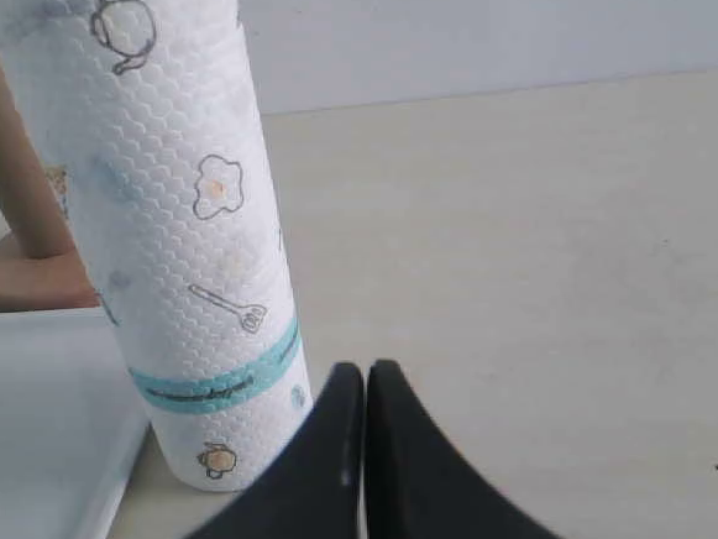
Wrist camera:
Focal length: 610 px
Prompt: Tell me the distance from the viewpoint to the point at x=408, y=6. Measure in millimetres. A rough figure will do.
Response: Looks like 583 millimeters.

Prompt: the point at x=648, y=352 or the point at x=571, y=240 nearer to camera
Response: the point at x=648, y=352

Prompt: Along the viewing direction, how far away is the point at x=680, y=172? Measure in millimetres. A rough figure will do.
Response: About 469 millimeters.

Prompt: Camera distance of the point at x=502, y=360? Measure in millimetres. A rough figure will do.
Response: About 344 millimeters from the camera.

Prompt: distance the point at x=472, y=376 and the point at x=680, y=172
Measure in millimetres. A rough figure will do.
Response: They're about 264 millimeters apart.

